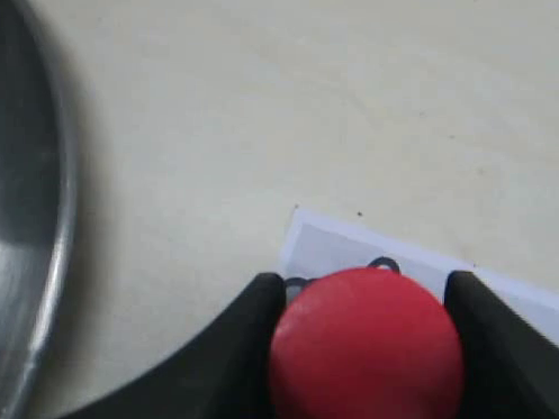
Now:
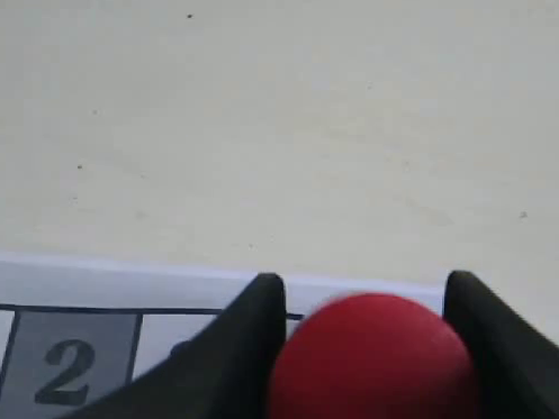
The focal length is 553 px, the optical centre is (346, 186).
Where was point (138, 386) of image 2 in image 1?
on the gripper
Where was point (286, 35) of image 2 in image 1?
out of view
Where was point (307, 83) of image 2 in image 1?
out of view
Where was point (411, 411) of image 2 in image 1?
moved
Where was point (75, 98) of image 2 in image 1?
out of view
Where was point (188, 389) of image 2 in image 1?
on the gripper
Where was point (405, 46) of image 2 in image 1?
out of view
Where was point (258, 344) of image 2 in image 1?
on the gripper
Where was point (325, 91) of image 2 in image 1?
out of view
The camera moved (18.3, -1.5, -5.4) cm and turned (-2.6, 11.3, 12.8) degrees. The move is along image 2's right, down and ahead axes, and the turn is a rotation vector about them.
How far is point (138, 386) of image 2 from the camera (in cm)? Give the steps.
Same point in image 1: it moves with the camera, so can't triangulate
Depth by eye ≈ 7.2 cm
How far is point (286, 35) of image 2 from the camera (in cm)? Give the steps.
Same point in image 1: out of view, so can't triangulate
Depth by eye ≈ 26.6 cm
